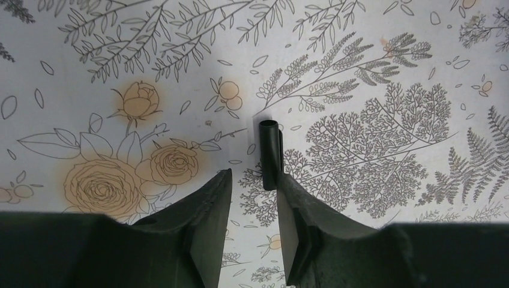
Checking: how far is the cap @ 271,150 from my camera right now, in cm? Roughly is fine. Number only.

15

